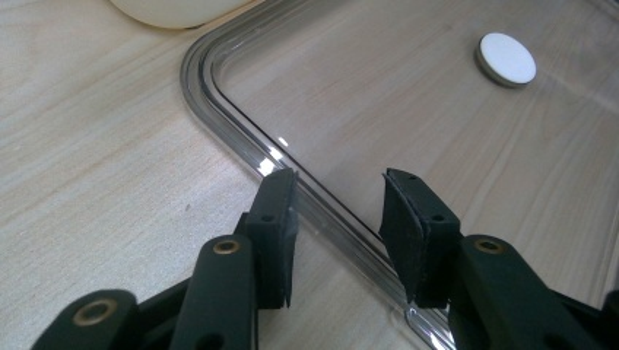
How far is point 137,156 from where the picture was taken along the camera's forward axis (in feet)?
0.355

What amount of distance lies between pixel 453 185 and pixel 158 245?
118mm

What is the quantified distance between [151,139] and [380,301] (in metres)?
0.098

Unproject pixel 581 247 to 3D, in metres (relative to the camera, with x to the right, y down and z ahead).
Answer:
(0.123, 0.033, 0.141)

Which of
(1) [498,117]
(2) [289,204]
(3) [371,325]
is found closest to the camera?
(2) [289,204]

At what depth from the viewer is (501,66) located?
168 millimetres

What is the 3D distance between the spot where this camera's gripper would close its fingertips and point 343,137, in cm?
3.0

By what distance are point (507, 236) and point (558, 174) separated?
0.177 feet

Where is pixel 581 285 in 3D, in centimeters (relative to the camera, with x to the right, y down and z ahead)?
(11.5, 4.7, 13.2)

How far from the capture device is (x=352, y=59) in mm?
153

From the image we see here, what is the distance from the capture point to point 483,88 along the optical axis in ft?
0.555

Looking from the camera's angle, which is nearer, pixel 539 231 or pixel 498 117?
pixel 539 231

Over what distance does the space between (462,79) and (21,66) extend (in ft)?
0.631

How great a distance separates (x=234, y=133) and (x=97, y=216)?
53 millimetres

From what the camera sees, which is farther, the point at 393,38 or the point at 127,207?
the point at 393,38

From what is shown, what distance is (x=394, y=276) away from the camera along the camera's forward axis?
0.113 metres

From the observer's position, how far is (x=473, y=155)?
14.7 centimetres

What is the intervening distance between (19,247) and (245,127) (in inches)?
3.06

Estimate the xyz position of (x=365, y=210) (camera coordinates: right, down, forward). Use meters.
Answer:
(0.022, 0.014, 0.121)

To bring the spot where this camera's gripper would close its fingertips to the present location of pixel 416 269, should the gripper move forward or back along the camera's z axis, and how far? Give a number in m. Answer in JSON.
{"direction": "back", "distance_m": 0.041}

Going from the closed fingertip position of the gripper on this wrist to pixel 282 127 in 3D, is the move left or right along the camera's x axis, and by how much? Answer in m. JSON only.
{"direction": "left", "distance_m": 0.021}

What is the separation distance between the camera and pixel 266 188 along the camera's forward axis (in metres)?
0.085

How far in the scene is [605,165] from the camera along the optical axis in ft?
0.553

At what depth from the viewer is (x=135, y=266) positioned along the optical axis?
0.311 feet

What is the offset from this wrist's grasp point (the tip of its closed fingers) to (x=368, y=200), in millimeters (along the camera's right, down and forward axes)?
(13, 4, 11)

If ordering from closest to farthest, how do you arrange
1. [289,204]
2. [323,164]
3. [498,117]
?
[289,204]
[323,164]
[498,117]

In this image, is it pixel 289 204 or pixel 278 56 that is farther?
pixel 278 56
